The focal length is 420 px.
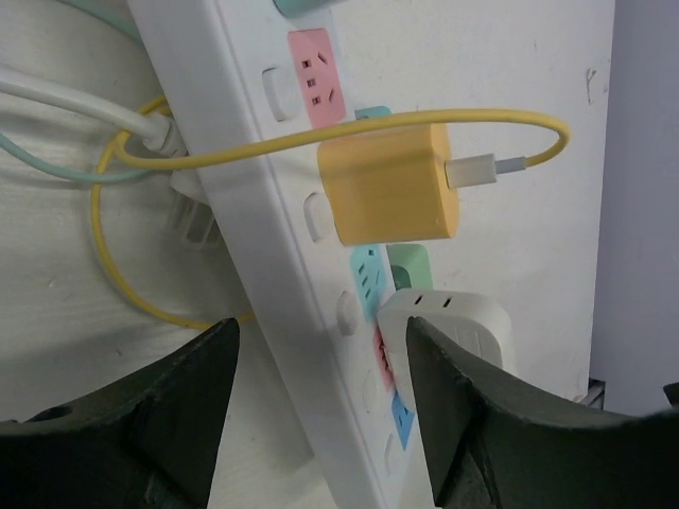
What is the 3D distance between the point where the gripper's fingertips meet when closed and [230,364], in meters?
0.034

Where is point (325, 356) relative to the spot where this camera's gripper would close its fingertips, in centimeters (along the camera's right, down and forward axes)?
(0.0, 1.3, 0.7)

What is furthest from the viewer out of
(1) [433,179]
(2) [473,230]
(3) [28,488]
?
(2) [473,230]

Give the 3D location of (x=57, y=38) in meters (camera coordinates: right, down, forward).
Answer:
(-0.098, -0.075, 0.140)

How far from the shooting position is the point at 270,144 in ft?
0.362

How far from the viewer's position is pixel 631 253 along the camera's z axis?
2.038ft

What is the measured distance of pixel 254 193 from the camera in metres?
0.130

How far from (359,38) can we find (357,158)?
0.134 meters

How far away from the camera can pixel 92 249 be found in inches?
5.96

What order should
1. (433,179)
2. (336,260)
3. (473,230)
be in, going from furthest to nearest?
(473,230) > (336,260) > (433,179)

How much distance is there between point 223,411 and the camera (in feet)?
0.423

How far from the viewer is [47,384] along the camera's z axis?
0.144m

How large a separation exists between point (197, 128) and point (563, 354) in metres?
0.554

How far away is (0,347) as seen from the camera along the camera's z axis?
0.135 m

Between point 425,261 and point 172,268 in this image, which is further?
point 425,261

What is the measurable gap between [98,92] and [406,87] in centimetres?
18.6

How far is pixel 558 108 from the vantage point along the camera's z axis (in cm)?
46.0

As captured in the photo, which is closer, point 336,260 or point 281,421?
point 336,260

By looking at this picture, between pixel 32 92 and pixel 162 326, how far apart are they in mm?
94

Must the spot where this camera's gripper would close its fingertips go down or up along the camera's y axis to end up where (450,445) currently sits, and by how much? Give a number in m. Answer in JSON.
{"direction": "down", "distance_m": 0.019}

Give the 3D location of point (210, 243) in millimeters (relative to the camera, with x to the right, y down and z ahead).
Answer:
(-60, -6, 182)

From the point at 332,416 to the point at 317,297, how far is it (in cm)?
5.6

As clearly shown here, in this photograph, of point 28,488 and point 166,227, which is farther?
point 166,227

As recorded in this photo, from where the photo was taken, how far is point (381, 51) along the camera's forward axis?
25.2 centimetres

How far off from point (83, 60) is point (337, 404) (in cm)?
15.8

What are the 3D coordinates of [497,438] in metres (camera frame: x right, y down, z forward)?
(0.025, 0.029, 0.067)

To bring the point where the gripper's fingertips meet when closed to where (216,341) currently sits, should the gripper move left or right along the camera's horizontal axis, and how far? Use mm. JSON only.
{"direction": "left", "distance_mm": 30}
